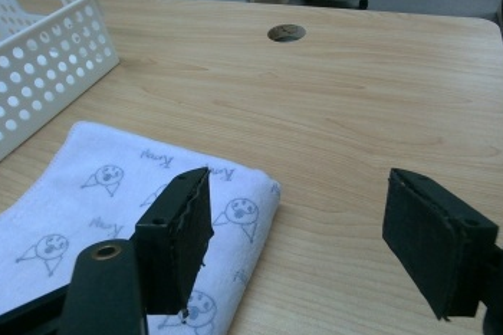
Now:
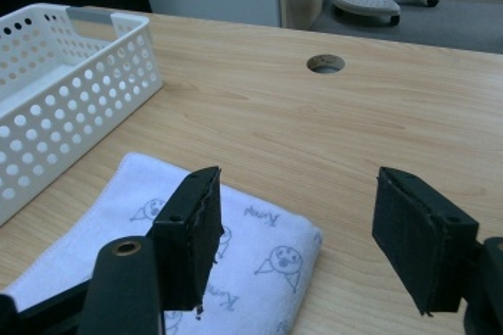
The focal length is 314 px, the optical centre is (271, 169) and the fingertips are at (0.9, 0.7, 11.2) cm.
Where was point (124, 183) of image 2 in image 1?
[74, 152]
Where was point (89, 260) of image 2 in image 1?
[37, 230]
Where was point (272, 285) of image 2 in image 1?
[227, 236]
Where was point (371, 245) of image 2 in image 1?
[332, 197]
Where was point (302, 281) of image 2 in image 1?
[259, 231]
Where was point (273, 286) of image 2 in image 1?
[229, 237]
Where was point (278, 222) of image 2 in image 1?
[233, 175]
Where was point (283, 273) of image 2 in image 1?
[239, 224]
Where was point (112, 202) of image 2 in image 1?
[62, 171]
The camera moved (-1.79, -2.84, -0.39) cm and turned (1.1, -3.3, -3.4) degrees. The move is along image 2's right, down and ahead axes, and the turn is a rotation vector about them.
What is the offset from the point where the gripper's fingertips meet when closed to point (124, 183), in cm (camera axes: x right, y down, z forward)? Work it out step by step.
Same point in image 1: (74, 152)
Lens distortion: small
Without the rotation = (74, 152) rotated by (-1.1, 3.3, 3.4) degrees = (100, 148)
Shift in y = 148 − 183 = -35 px
Pixels from centre = 148 − 169 = -21 px
Depth = (focal length × move down − pixels from centre × move ahead) ÷ shift = (314 × (-2.84) − (-21) × (-0.39)) ÷ (-35) = (-891.76 − 8.19) ÷ (-35) = -899.95 ÷ (-35) = 25.7 cm
Right of the camera = (x − centre x) × depth ÷ focal length = (124 − 271) × 25.7 ÷ 314 = -12.0 cm
Down from the camera = (y − centre y) × depth ÷ focal length = (183 − 169) × 25.7 ÷ 314 = 1.1 cm
Offset = (right, down, depth) − fingertips = (-12.0, 1.1, 25.7) − (0.9, 0.7, 11.2) = (-12.9, 0.4, 14.5) cm
Between the fingers? no
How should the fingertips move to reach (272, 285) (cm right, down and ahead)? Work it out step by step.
Same point in image 1: (227, 236)
Lens distortion: small
Without the rotation = (227, 236) rotated by (-1.1, 3.3, 3.4) degrees = (241, 240)
Shift in y = 240 − 285 = -45 px
Pixels from centre = 240 − 169 = 71 px
Depth = (focal length × move down − pixels from centre × move ahead) ÷ shift = (314 × (-2.84) − 71 × (-0.39)) ÷ (-45) = (-891.76 − (-27.69)) ÷ (-45) = -864.07 ÷ (-45) = 19.2 cm
Right of the camera = (x − centre x) × depth ÷ focal length = (272 − 271) × 19.2 ÷ 314 = 0.1 cm
Down from the camera = (y − centre y) × depth ÷ focal length = (285 − 169) × 19.2 ÷ 314 = 7.1 cm
Offset = (right, down, depth) − fingertips = (0.1, 7.1, 19.2) − (0.9, 0.7, 11.2) = (-0.8, 6.4, 8.0) cm
Between the fingers? no
